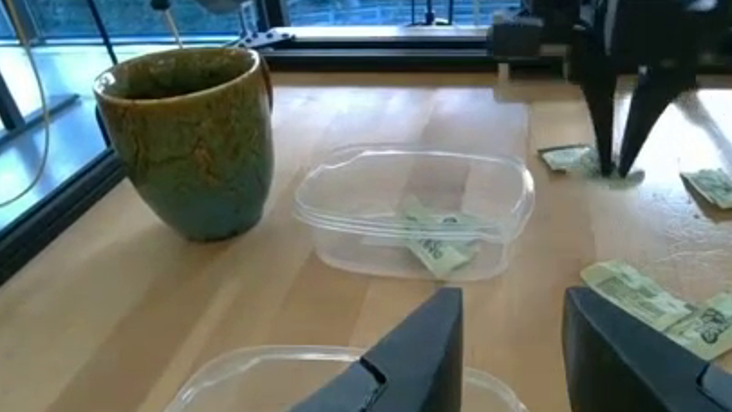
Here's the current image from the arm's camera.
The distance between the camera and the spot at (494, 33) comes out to 35.4 cm.
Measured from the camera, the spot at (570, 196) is 42.0 cm away.
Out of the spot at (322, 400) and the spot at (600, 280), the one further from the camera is the spot at (600, 280).
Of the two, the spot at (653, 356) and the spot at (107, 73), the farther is the spot at (107, 73).
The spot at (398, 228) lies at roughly 33.8 cm from the camera.
